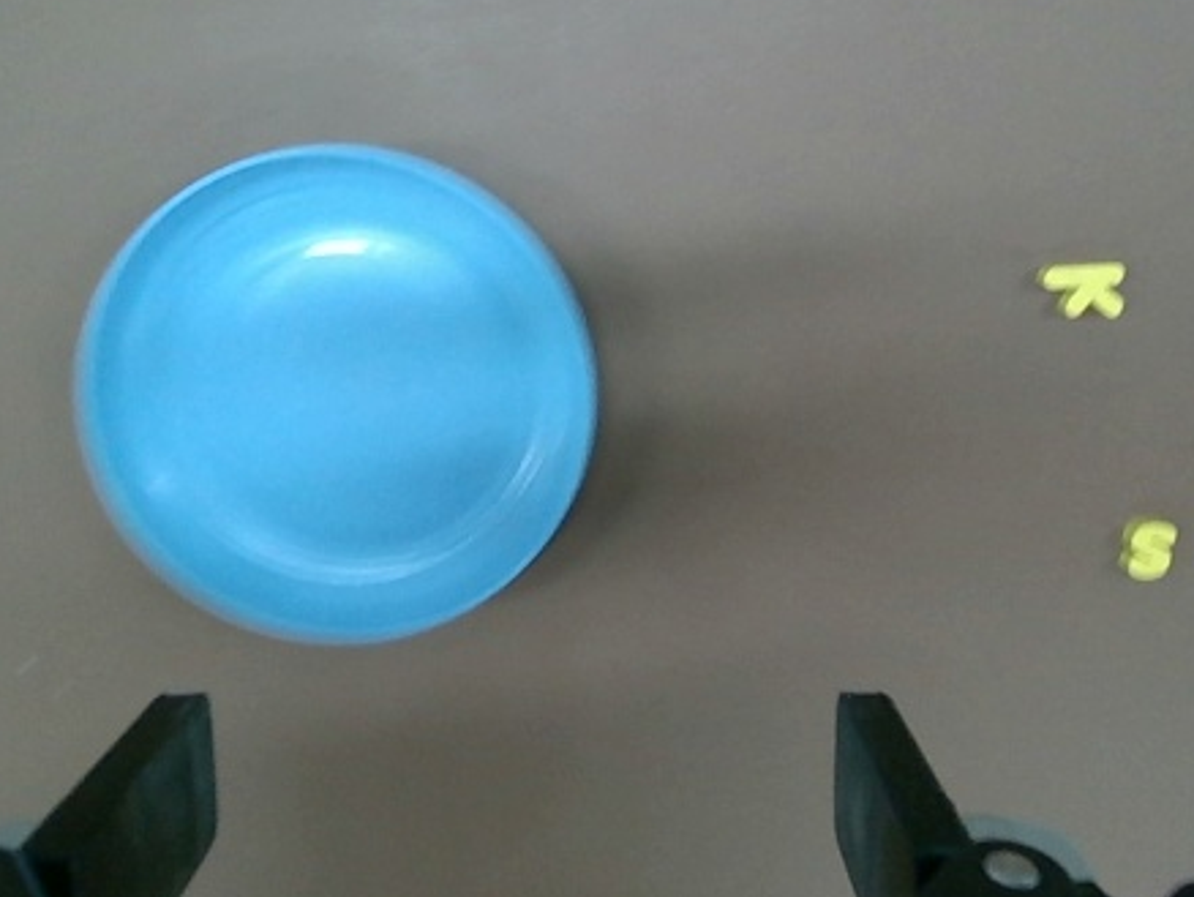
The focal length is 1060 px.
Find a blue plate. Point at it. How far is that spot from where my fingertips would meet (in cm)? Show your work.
Where the fingertips would meet: pixel (528, 716), depth ~ 16.4 cm
Blue plate: pixel (342, 388), depth ~ 42.6 cm
Ahead = object depth - fingertip depth = 42.6 - 16.4 = 26.2 cm
Right of the fingertips ~ -9.2 cm
Down from the fingertips ~ -3.4 cm
Total distance = sqrt(ahead**2 + right**2 + down**2) = sqrt(26.2**2 + (-9.2)**2 + (-3.4)**2) = 28.0 cm
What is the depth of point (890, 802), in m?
0.121
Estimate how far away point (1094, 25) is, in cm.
42.3
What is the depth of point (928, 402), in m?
0.446
